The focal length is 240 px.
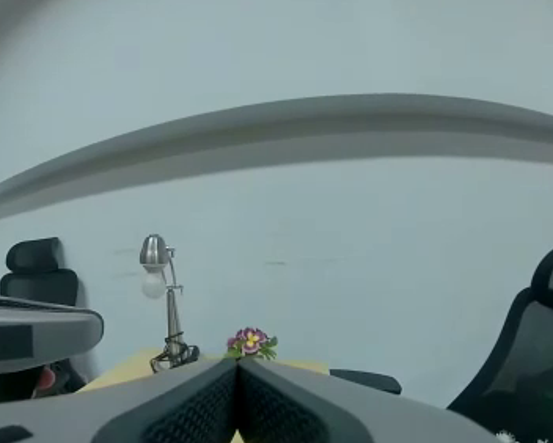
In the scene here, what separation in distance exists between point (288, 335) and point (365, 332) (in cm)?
28.4

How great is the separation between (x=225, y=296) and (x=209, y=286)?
6.9cm

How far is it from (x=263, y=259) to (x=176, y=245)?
1.105ft

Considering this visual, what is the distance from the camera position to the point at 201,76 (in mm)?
710

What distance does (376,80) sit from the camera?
0.69 metres

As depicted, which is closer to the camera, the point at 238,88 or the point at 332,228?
the point at 238,88

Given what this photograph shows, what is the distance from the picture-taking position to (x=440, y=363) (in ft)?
2.57

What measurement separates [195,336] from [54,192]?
1.02 metres

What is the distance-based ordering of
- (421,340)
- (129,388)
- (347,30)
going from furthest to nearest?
1. (421,340)
2. (347,30)
3. (129,388)

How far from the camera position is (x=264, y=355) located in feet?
1.61

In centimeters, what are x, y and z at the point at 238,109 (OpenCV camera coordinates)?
(-11.5, -36.0, 71.6)

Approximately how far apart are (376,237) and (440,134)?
1.586 feet

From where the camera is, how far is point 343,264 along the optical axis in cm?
81.9

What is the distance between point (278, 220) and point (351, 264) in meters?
0.30

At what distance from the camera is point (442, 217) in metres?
0.81

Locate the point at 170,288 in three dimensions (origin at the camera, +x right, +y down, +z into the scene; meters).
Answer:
(-0.281, 0.178, 0.574)

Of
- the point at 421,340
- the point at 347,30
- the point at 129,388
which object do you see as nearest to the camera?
the point at 129,388

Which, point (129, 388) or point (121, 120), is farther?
point (121, 120)

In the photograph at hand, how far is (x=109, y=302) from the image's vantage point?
2.794 ft

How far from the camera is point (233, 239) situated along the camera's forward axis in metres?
0.84

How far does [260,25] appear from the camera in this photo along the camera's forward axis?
0.71 m

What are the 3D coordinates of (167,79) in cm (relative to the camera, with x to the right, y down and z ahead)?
(-36.5, -50.9, 71.4)

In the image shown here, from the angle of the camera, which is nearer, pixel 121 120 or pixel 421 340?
pixel 121 120
